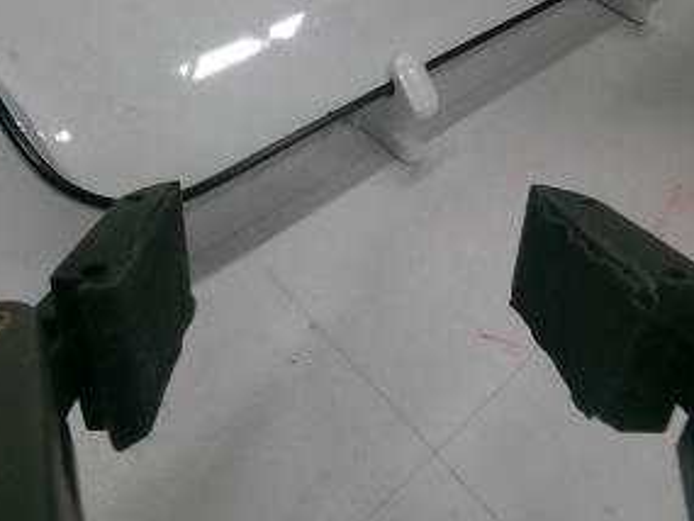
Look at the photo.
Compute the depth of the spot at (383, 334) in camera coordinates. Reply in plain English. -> Approximately 161 millimeters.
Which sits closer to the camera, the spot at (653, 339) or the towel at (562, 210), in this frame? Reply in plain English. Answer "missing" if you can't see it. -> missing
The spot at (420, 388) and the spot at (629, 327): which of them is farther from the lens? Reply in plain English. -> Farther: the spot at (420, 388)
